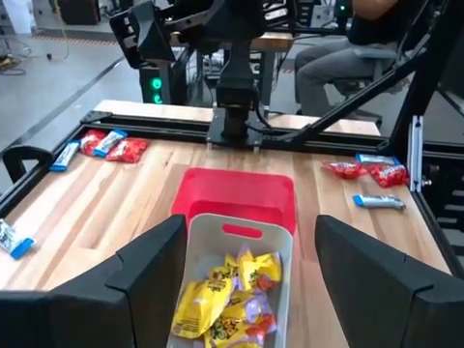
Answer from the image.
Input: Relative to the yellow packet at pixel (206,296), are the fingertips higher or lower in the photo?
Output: Higher.
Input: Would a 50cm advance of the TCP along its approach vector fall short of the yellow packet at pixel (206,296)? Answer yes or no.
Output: No.
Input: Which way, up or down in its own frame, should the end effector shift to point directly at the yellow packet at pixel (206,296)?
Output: Down.
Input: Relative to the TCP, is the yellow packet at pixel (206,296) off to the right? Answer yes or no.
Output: No.
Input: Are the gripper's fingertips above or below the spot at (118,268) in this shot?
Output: Above.
